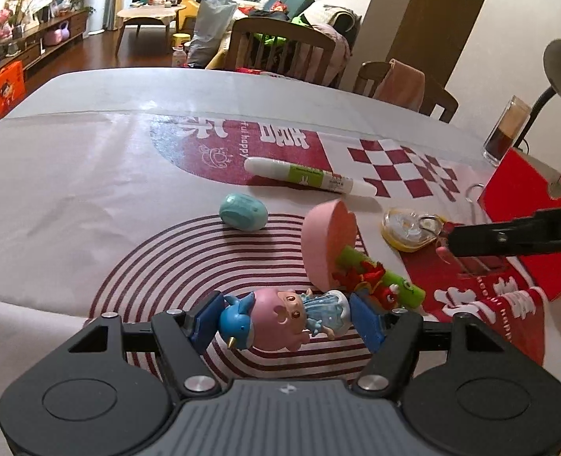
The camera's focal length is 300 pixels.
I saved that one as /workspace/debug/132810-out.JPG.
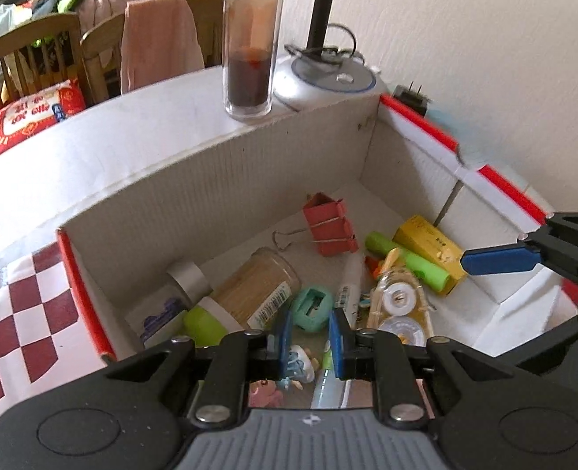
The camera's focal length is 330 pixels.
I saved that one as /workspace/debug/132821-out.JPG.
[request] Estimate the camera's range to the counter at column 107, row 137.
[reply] 35.5 cm
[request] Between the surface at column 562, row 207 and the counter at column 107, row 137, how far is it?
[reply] 67.6 cm
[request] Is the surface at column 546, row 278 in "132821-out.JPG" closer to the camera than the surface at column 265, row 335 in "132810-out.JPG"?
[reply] Nope
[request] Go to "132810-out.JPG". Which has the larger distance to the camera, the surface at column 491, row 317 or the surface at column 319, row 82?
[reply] The surface at column 319, row 82
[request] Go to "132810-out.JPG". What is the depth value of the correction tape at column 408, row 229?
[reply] 27.0 cm
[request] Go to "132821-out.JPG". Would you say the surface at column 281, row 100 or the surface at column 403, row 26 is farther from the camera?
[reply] The surface at column 403, row 26
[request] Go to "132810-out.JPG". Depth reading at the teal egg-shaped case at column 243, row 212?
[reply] 22.7 cm
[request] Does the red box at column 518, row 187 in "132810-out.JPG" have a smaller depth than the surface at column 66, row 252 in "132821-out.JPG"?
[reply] Nope
